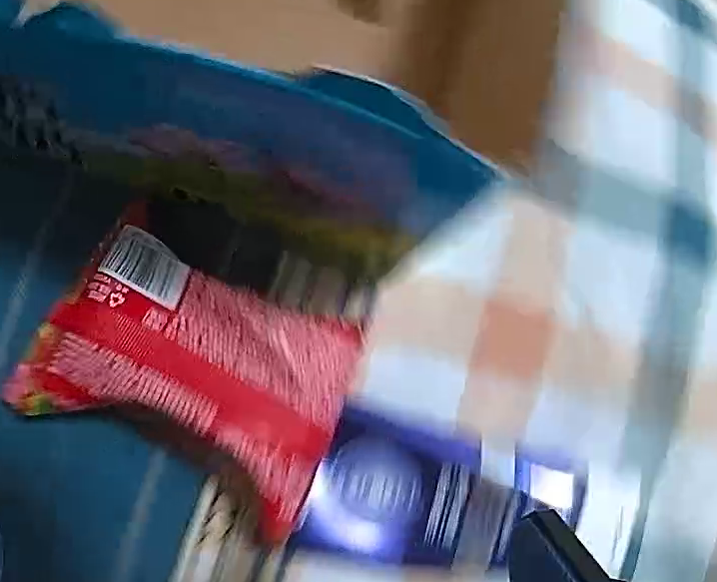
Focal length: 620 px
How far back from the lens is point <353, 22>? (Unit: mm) Point <353, 22> sits about 231 mm away.
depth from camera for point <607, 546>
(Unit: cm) It's 21.7 cm away.
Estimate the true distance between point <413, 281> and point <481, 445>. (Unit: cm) About 6.3 cm.
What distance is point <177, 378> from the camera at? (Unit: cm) That's 17.8 cm.
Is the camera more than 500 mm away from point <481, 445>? Nope
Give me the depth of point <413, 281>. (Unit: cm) 22.0 cm or so.
